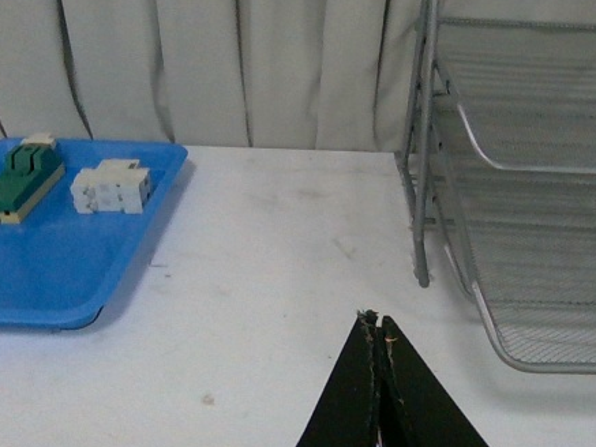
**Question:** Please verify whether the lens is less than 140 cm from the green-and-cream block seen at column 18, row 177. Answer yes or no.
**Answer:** Yes.

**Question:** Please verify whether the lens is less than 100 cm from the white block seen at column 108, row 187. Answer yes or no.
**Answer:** Yes.

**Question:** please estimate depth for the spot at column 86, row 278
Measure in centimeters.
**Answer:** The camera is 53 cm from the spot at column 86, row 278.

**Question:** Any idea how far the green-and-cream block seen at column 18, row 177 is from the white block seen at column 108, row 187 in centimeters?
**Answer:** It comes to 12 cm.

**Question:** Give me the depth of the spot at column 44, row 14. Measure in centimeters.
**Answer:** The camera is 65 cm from the spot at column 44, row 14.

